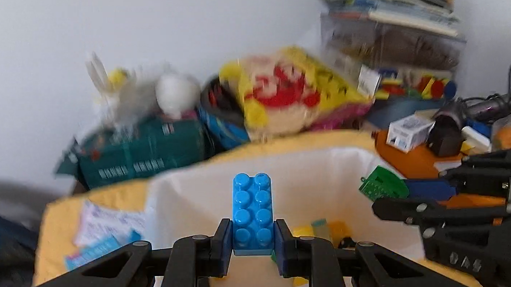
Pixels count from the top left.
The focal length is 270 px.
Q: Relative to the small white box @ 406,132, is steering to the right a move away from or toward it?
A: Toward
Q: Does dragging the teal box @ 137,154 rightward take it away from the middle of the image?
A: No
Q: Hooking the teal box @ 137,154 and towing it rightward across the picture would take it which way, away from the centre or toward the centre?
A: Toward the centre
